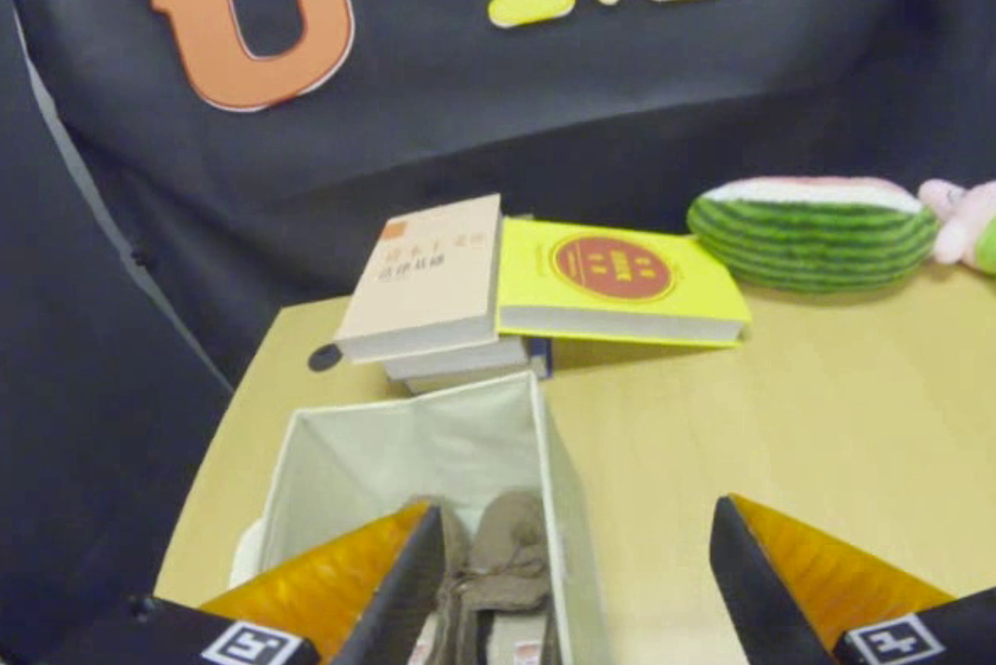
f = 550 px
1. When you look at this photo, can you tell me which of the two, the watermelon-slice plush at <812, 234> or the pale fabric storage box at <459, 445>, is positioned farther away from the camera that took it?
The farther one is the watermelon-slice plush.
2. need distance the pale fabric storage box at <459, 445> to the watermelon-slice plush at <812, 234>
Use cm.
43.1 cm or so.
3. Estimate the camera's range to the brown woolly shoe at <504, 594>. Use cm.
35.3 cm, roughly.
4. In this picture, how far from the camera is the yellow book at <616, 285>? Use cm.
Maybe 57.5 cm.
